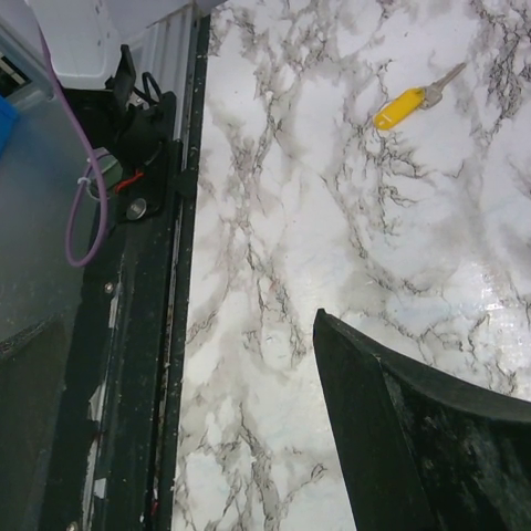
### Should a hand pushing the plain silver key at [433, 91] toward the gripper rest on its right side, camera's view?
yes

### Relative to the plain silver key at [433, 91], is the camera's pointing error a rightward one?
no

